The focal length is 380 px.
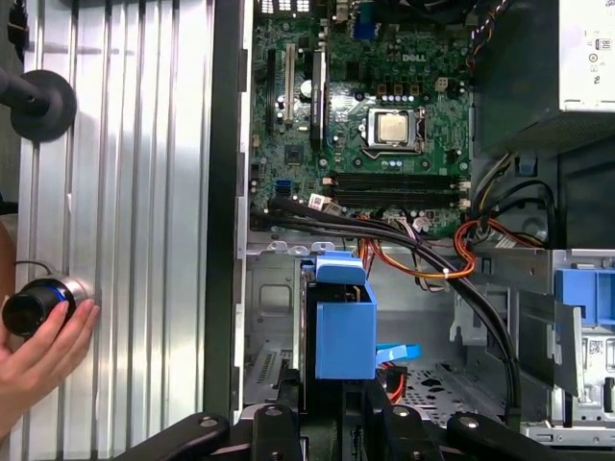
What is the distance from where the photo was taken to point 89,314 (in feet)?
1.39

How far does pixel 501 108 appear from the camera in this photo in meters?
0.37

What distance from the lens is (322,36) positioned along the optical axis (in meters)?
0.37

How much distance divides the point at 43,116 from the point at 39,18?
0.394ft

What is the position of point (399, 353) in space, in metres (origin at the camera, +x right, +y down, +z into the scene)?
(0.061, 0.079, 0.252)

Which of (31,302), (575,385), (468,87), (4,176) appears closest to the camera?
(575,385)

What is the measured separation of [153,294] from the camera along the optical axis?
436 mm

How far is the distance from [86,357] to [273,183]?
294 millimetres

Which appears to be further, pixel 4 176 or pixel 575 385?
pixel 4 176

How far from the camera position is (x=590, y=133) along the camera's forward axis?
1.095 ft

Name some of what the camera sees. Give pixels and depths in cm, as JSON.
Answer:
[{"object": "blue carrier", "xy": [343, 327], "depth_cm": 12.4}]

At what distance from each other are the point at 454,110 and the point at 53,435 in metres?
0.59

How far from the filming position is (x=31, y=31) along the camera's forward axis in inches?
17.39

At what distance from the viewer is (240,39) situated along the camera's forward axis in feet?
0.89

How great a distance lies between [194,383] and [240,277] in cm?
23.2

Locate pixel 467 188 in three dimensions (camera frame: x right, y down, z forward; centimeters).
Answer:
(17.4, -5.1, 41.3)

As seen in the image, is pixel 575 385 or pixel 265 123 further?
pixel 265 123

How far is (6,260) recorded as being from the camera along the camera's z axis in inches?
17.84
